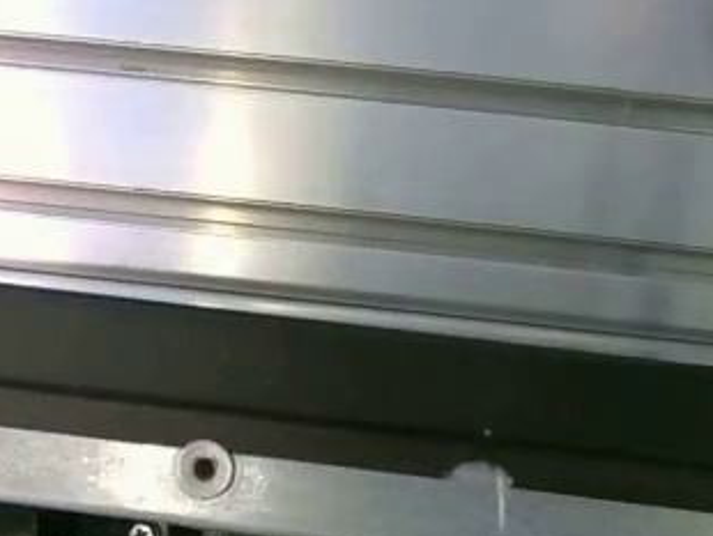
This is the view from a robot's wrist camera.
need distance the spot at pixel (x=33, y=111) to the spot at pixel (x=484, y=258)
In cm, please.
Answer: 12.7 cm.
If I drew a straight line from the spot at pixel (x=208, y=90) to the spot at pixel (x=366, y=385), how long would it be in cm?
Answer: 18.9 cm.
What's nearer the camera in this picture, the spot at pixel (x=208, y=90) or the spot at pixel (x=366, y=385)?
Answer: The spot at pixel (x=366, y=385).
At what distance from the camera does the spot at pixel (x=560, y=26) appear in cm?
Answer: 25.0 cm.
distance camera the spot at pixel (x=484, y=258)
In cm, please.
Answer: 24.3 cm.
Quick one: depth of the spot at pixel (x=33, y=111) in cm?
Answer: 25.4 cm.
